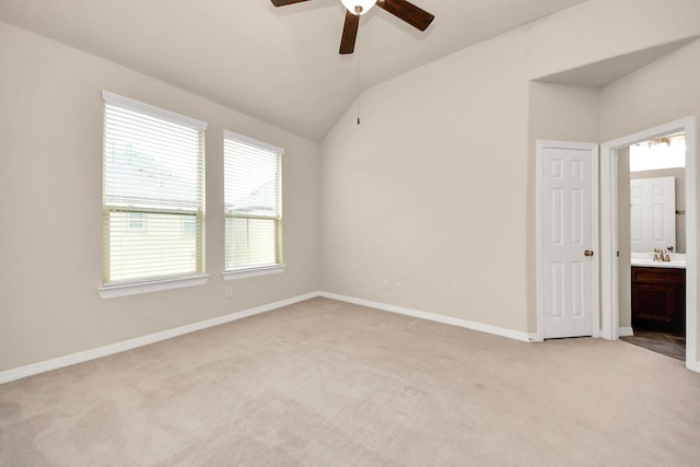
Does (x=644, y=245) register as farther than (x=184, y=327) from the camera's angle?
Yes

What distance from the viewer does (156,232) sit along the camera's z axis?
3018mm

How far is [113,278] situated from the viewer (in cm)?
271

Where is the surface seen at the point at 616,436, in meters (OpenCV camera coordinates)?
(1.52, 1.16, 1.59)

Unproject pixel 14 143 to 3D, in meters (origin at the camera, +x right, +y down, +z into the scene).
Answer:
(-2.66, -0.71, 2.21)

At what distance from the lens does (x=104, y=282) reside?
8.68ft

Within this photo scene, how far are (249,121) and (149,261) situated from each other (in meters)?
2.22

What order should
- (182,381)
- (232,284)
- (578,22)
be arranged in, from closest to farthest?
(182,381) → (578,22) → (232,284)

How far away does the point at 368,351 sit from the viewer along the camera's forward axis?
277 cm

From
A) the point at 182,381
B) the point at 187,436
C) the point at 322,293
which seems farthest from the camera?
the point at 322,293

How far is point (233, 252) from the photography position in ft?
12.4

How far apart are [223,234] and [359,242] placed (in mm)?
2014

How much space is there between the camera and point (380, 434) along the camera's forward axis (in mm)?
1627

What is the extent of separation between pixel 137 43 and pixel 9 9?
770mm

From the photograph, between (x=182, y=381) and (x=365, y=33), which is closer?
(x=182, y=381)

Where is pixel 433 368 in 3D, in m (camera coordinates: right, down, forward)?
(0.73, 1.17, 2.43)

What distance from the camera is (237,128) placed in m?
3.77

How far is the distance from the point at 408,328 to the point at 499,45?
3.46 metres

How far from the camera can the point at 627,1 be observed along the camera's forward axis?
2.47 meters

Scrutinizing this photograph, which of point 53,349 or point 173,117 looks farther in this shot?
point 173,117

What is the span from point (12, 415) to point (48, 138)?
209cm

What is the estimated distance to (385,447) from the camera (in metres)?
1.53

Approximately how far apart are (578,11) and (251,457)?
4.45 m
